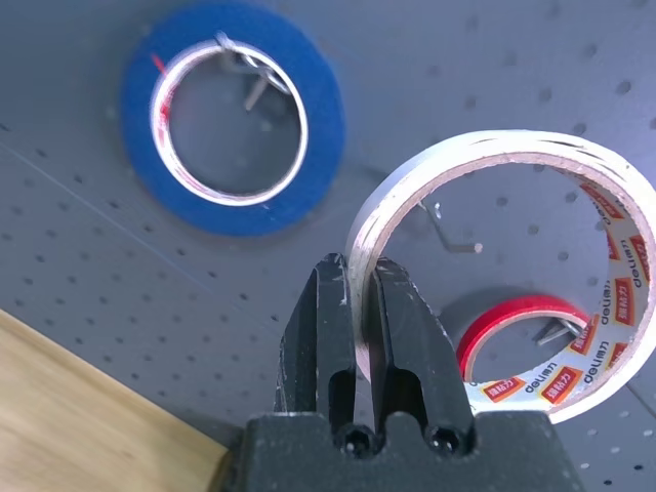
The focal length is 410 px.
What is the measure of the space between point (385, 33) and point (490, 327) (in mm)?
168

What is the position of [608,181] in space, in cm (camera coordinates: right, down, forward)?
(7.1, -1.5, 10.0)

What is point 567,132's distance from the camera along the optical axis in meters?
0.199

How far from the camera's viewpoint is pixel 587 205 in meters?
0.212

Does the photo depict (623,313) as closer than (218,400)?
Yes

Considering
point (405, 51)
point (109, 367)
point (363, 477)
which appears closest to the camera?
point (363, 477)

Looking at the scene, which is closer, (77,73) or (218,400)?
(77,73)

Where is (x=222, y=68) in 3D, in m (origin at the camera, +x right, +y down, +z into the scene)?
(-0.051, -0.089, 0.205)

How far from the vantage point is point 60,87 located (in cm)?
22.3

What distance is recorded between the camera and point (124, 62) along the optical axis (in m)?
0.213

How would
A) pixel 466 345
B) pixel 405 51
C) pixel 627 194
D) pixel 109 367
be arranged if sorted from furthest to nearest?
pixel 109 367
pixel 466 345
pixel 405 51
pixel 627 194

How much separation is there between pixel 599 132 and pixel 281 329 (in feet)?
0.687

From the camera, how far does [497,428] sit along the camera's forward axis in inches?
2.32

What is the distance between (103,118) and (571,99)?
0.245 meters

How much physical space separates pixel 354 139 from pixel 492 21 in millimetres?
83

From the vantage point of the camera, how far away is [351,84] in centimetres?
20.3

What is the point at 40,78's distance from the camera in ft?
0.729

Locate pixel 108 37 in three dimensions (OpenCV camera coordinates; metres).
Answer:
(-0.112, -0.107, 0.209)

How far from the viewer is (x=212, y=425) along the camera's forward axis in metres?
0.313

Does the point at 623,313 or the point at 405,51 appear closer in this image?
the point at 623,313

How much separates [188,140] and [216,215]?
4.4 centimetres

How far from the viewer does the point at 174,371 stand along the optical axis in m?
0.295

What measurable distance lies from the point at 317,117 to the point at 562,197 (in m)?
0.135
